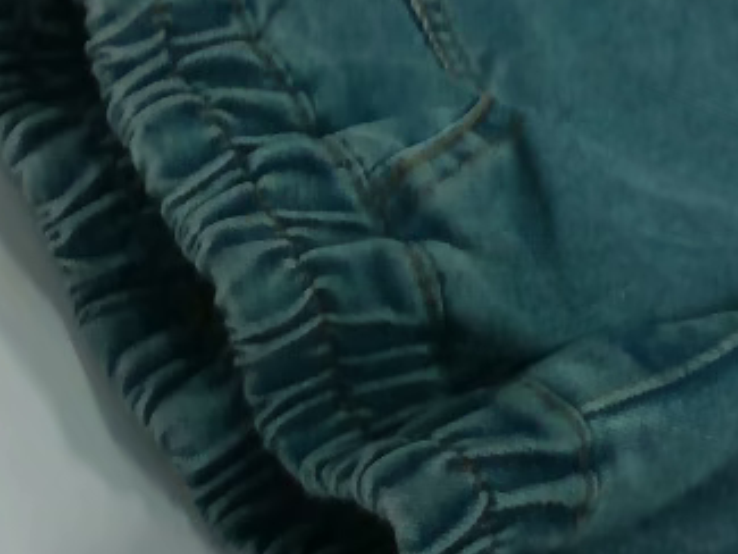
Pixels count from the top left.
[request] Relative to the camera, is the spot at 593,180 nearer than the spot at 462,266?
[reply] No
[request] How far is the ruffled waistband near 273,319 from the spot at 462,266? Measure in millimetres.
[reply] Close to 46 mm.
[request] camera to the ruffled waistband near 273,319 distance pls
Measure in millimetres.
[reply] The ruffled waistband near 273,319 sits about 249 mm away.
